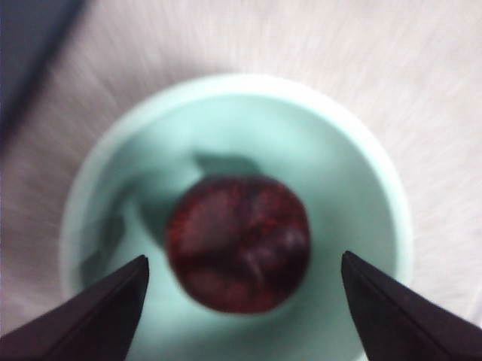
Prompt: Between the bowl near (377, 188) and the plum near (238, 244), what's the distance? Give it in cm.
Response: My estimate is 5.8 centimetres.

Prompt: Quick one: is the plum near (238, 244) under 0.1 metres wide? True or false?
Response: True

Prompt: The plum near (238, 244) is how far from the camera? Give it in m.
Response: It's about 0.116 metres away.

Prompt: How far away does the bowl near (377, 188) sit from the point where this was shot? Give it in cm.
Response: It's 13.1 centimetres away.

